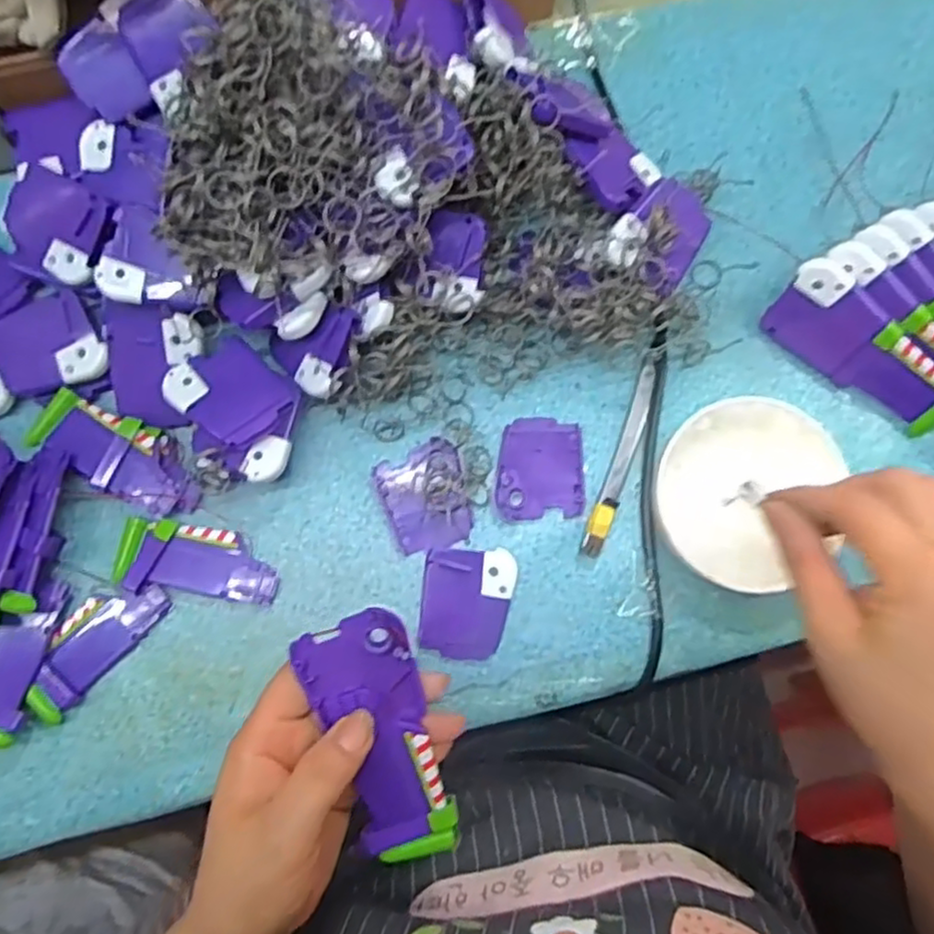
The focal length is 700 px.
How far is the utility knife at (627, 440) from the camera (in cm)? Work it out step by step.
Edges: (657, 349), (589, 556)
Real size parallel to the image plane ≈ 12.9 cm
Apparent size = √((657 - 589)² + (556 - 349)²) = 218 px
Distance from the camera = focal length × real size / apparent size = 700 × 12.9 / 218 = 41.4 cm
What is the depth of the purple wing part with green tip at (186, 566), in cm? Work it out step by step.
Edges: (114, 562), (280, 578)
Real size parallel to the image plane ≈ 9.6 cm
Apparent size = √((280 - 114)² + (578 - 562)²) = 167 px
Distance from the camera = focal length × real size / apparent size = 700 × 9.6 / 167 = 40.2 cm
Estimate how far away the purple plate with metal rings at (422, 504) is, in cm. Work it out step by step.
Edges: (413, 450), (451, 546)
Real size parallel to the image plane ≈ 6.1 cm
Apparent size = √((451 - 413)² + (546 - 450)²) = 103 px
Distance from the camera = focal length × real size / apparent size = 700 × 6.1 / 103 = 41.5 cm
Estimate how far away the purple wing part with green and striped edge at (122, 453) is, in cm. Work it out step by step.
Edges: (36, 418), (199, 495)
Real size parallel to the image plane ≈ 10.4 cm
Apparent size = √((199 - 36)² + (495 - 418)²) = 180 px
Distance from the camera = focal length × real size / apparent size = 700 × 10.4 / 180 = 40.4 cm
